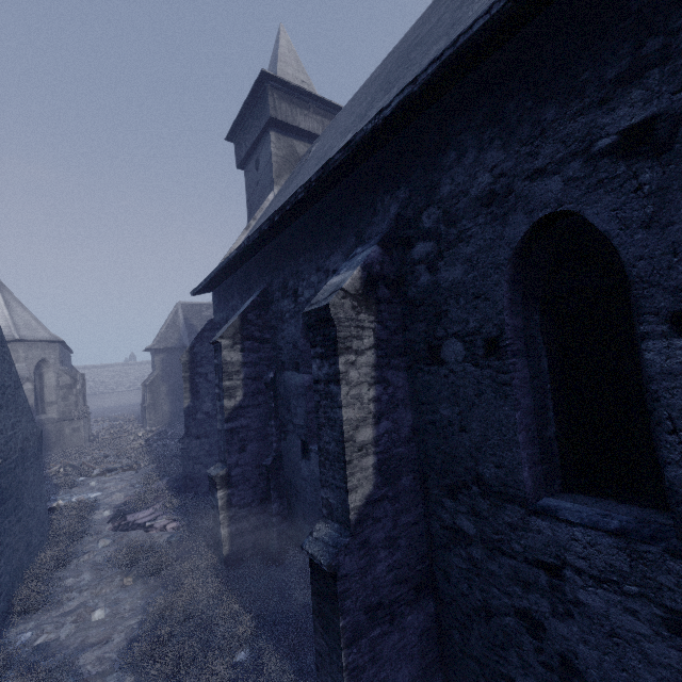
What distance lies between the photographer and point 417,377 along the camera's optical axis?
4379 millimetres

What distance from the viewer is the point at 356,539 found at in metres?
3.79

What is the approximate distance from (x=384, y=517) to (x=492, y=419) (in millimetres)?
1738

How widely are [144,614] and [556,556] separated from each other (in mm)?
7094

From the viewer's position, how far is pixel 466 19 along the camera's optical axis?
421 centimetres

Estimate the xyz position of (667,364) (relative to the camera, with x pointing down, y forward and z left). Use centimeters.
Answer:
(17, 243, -233)

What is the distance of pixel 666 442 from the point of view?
8.05 ft

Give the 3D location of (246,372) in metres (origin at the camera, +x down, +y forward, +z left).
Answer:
(0.71, 7.67, 2.12)

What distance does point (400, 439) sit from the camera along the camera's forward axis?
4.33 meters

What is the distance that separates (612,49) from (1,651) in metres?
10.5

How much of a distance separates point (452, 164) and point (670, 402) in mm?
2984

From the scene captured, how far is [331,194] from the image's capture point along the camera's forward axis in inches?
227

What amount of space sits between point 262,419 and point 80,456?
1916cm

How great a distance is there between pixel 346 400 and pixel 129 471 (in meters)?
17.2

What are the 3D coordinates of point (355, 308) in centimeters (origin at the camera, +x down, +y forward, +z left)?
(-40, 414, -17)

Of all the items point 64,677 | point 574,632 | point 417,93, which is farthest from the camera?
point 64,677

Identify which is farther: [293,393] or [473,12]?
[293,393]

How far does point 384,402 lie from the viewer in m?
4.25

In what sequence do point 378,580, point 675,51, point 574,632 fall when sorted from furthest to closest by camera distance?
point 378,580 → point 574,632 → point 675,51

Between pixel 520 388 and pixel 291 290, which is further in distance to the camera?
pixel 291 290

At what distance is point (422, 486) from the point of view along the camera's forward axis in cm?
439

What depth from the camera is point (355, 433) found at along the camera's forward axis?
3.95 meters
